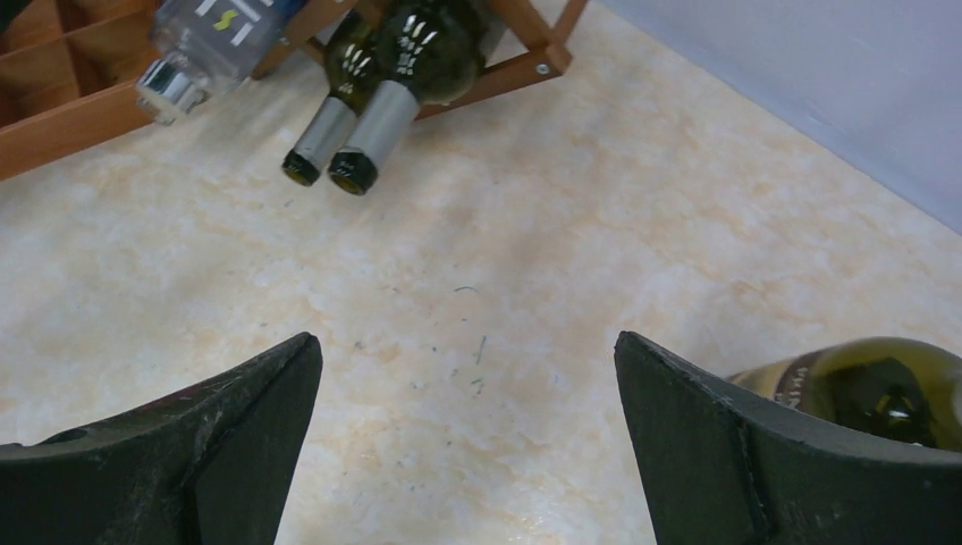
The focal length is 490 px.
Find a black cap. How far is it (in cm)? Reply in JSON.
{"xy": [352, 170], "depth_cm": 28.7}
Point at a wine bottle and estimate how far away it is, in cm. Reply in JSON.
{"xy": [352, 70], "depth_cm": 39.1}
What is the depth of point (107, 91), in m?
0.44
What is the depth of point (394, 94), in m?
0.30
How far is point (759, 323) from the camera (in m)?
0.42
